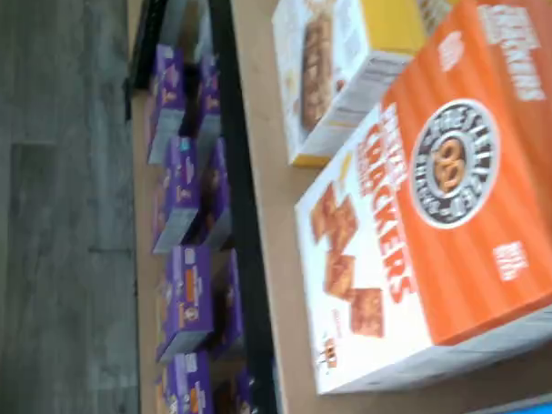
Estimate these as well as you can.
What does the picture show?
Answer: It shows a sideways view of shelves holding an orange and white pretzel crackers box, a yellow and white box and several purple boxes.
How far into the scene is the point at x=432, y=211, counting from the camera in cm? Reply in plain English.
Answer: Estimated at 25.1 cm.
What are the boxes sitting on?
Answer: They are on tan shelves with black edges.
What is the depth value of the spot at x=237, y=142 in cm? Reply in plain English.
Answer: About 48.2 cm from the camera.
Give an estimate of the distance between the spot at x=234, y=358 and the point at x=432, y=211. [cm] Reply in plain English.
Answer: It comes to 76.2 cm.
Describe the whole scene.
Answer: The view is tilted sideways, showing packaged food boxes on shelves. A large orange and white box of pretzel crackers is on the right, with a yellow and white box above it. Rows of purple boxes sit on another shelf to the left, beside a grey wood-look floor.
